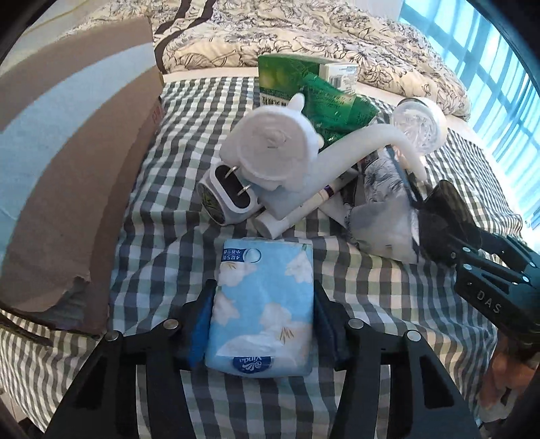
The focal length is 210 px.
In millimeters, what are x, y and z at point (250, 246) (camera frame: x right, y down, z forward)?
(-6, 8, 114)

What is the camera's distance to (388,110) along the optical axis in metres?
0.26

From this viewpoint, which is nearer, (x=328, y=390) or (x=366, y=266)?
(x=328, y=390)

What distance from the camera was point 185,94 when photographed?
257 millimetres

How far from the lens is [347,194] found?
15.6 cm

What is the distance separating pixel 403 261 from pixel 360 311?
5.4 centimetres

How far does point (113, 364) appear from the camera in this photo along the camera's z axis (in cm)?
4.8

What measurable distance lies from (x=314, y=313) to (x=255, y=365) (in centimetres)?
3.9

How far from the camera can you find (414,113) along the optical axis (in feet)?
0.50

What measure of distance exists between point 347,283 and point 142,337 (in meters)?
0.13

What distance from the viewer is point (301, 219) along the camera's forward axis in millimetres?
154

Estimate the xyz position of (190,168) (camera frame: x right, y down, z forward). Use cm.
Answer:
(-6.3, -5.5, 16.9)

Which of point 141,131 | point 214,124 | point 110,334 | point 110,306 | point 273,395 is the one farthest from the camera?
point 214,124

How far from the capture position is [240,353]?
82 millimetres

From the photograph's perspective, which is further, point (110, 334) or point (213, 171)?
point (213, 171)

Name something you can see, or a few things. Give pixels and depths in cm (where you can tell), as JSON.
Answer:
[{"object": "cardboard box", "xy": [68, 169]}, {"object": "light-blue tissue pack", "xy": [260, 304], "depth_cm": 9.6}, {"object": "checked cloth", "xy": [169, 236], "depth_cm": 14.1}]

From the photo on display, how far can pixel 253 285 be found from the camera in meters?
0.10

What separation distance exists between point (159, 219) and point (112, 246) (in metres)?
0.04
